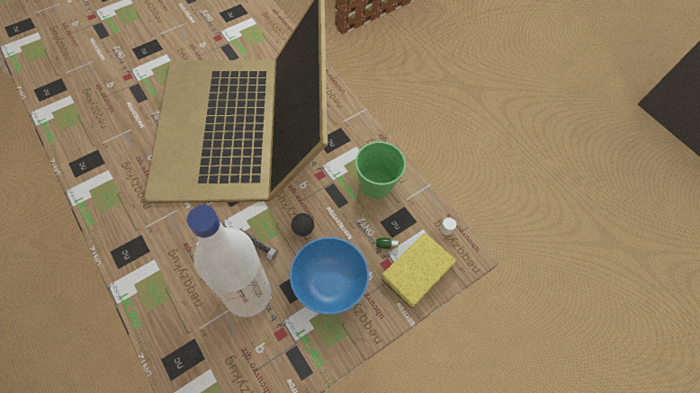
- When you look at this photo, can you tell me which of the two, the laptop at [242, 121] or the spot at [541, 25], is positioned farther away from the camera that took it?
= spot at [541, 25]
- distance the plug at [386, 243] and the sponge at [417, 270]
Measure in cm. Leave out the unit.
= 6.9
- How far apart, point to point, are the laptop at [242, 121] and the spot at [499, 174]? Measure in cm. Leave out the unit.
= 123.3
- Please tell me whether the plug at [386, 243] or the spot at [531, 360] is farther from the camera.
= spot at [531, 360]
